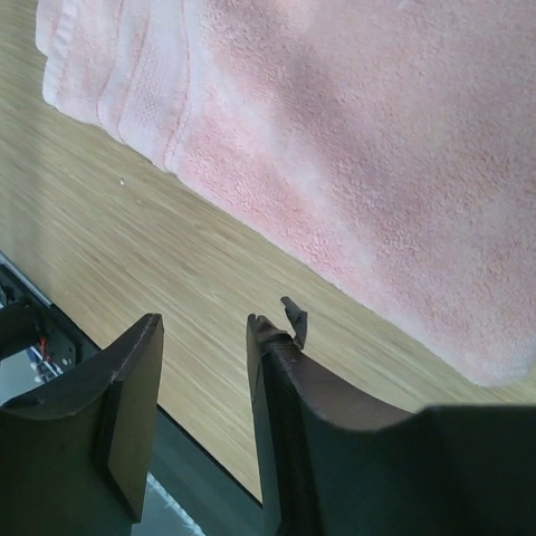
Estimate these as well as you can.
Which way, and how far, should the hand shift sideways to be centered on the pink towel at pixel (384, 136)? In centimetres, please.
7.9 cm right
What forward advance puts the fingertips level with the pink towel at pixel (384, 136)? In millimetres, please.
approximately 87 mm
